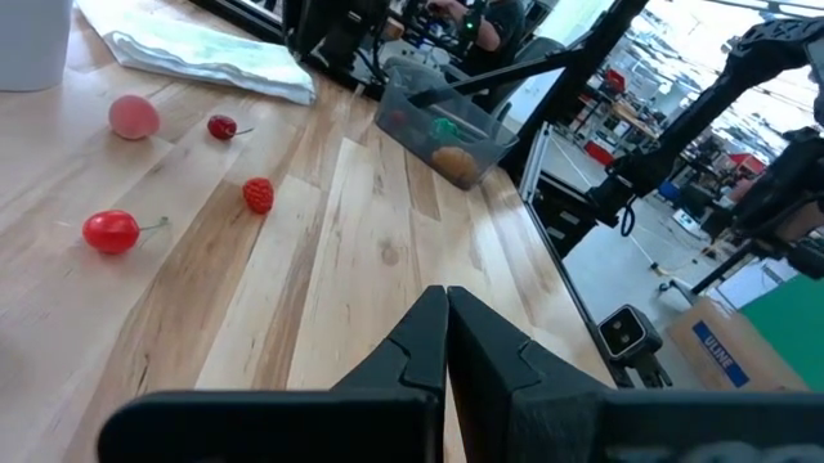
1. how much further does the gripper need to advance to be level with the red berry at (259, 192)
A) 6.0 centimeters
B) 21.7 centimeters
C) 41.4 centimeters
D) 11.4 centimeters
B
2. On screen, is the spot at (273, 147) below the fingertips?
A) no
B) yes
A
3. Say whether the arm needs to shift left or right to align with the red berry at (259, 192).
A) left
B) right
A
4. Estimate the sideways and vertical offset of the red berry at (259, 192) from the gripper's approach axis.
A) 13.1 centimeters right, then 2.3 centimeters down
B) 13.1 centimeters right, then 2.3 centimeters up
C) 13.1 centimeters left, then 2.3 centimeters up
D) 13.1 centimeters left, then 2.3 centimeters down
D
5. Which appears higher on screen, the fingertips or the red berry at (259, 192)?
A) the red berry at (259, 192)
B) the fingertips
A
